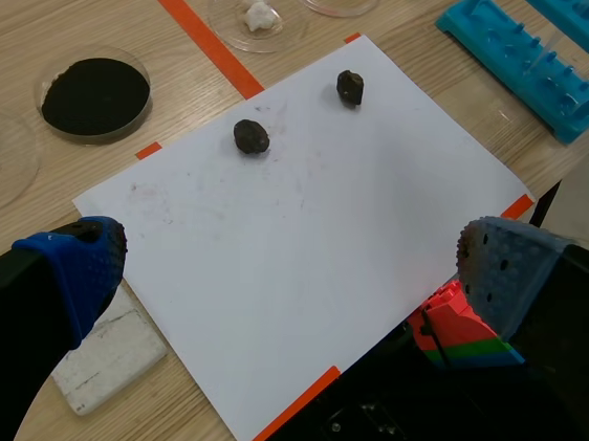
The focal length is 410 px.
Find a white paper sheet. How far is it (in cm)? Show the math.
Location: (273, 264)
Opposite edges: (236, 107), (391, 328)
Apparent span = √((391 − 236)² + (328 − 107)²) = 270 px
Real span ≈ 20.7 cm
Depth = focal length × real span / apparent span = 410 × 20.7 / 270 = 31.4 cm
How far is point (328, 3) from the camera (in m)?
0.387
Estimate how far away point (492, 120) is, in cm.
35.6
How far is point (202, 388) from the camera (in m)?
0.256
